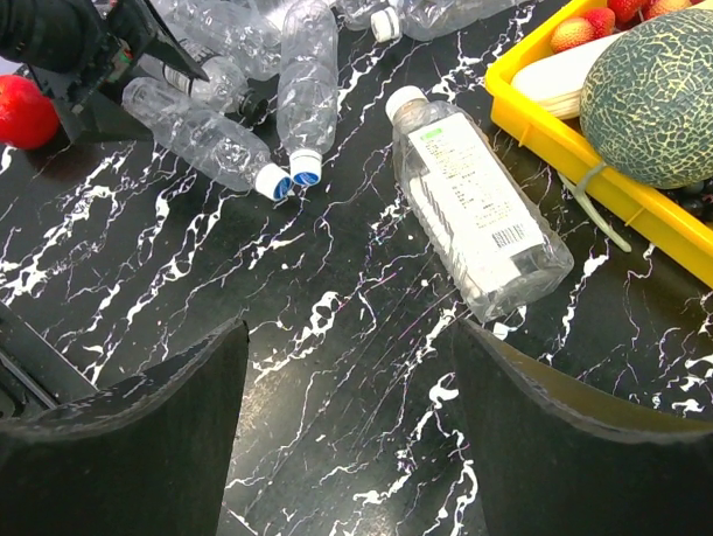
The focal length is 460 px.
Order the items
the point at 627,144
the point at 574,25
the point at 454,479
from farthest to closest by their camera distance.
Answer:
the point at 574,25
the point at 454,479
the point at 627,144

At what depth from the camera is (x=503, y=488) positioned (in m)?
0.099

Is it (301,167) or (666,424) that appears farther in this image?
(301,167)

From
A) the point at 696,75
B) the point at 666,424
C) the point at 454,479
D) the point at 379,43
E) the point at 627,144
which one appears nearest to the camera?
the point at 666,424

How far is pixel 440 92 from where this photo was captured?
1.662ft

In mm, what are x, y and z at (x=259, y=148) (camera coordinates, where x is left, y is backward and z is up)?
(95, -451, 117)

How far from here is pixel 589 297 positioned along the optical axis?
406 mm

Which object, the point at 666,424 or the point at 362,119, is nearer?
the point at 666,424

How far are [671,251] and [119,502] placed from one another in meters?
0.459

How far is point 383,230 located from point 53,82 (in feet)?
1.038

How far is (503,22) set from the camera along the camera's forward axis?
53.5 cm

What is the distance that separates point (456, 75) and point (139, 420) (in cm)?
52.3

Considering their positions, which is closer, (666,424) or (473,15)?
(666,424)

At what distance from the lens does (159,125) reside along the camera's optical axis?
46.7 centimetres

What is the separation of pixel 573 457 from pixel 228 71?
0.516 m

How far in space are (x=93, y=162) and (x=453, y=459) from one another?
49.5 centimetres

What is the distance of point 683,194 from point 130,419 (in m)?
0.452

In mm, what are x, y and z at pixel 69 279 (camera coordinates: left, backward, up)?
(298, -470, -12)

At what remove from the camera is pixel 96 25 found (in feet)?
1.181

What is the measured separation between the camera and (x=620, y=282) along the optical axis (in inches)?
16.08

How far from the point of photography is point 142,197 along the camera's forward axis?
0.497 meters

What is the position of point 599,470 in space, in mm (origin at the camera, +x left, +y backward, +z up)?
(-33, -61, -27)

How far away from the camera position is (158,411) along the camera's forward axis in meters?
0.080
